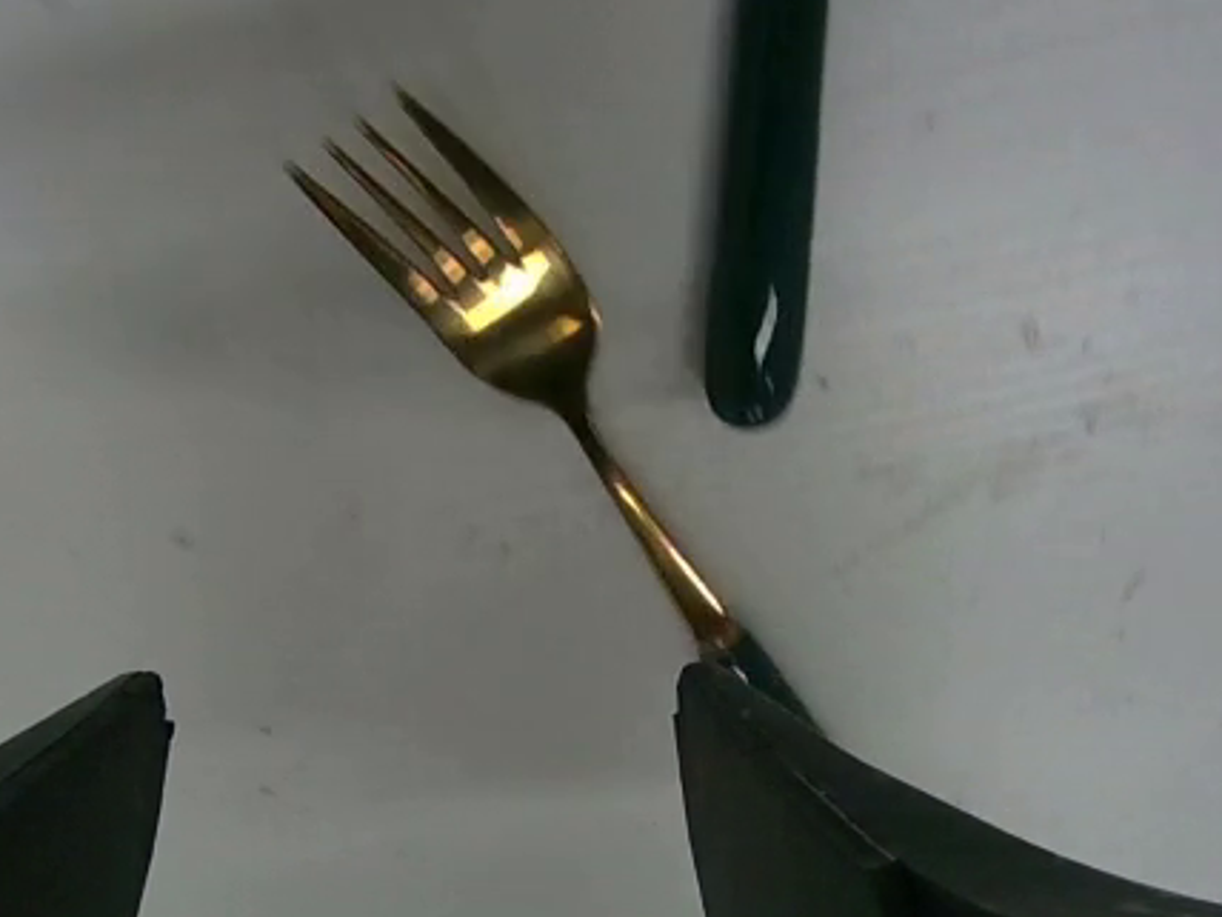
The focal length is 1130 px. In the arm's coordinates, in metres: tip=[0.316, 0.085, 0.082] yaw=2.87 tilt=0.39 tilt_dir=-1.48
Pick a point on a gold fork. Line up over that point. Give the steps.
Gold fork: pixel (501, 295)
Going straight down, the gripper lands at: (476, 496)
Error right in the image ≈ 0.004 m
Error up in the image ≈ 0.037 m
Image right, in the arm's axes = (cos(yaw), sin(yaw)) = (cos(2.87), sin(2.87)) = (-0.963, 0.268)
Image up, in the arm's axes = (-sin(yaw), cos(yaw)) = (-0.268, -0.963)
Move = error right × image right + error up × image up = 0.004 × (-0.963, 0.268) + 0.037 × (-0.268, -0.963) = (-0.014, -0.035) m
Goal = tip + move = (0.316, 0.085) + (-0.014, -0.035) = (0.302, 0.050) m
Distance to move = √((-0.014)² + (-0.035)²) = 0.038 m
Already lined up (within 0.02 m)? 0.038 ≥ 0.02, so no
